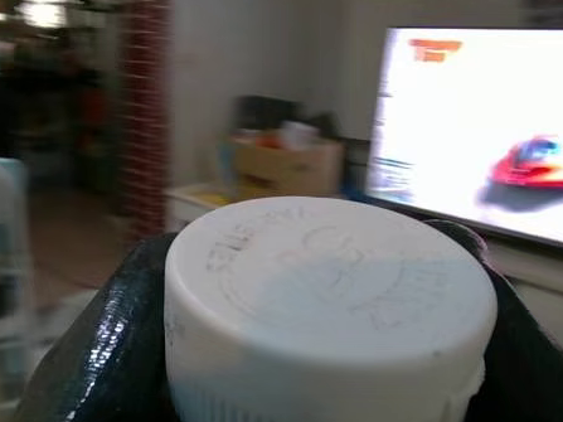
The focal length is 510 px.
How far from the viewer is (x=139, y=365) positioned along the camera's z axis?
0.062 m

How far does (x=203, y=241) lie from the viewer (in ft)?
0.216

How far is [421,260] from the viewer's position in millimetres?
67

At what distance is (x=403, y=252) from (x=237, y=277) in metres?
0.022

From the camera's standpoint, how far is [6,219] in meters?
0.943

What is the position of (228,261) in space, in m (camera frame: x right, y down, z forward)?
(-0.007, 0.006, 0.062)

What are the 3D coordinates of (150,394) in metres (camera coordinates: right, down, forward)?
(-0.016, 0.023, 0.062)

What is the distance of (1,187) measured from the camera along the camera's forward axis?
0.897m

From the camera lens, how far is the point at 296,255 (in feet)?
0.213

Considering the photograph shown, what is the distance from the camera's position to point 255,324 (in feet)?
0.182

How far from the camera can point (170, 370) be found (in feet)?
0.200

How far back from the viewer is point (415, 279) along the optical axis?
0.208 ft

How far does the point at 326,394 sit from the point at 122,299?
0.099 ft

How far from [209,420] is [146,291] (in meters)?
0.020

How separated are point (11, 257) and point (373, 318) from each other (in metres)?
1.078

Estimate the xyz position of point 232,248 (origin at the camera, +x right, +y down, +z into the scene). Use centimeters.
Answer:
(-0.6, 0.5, 6.5)
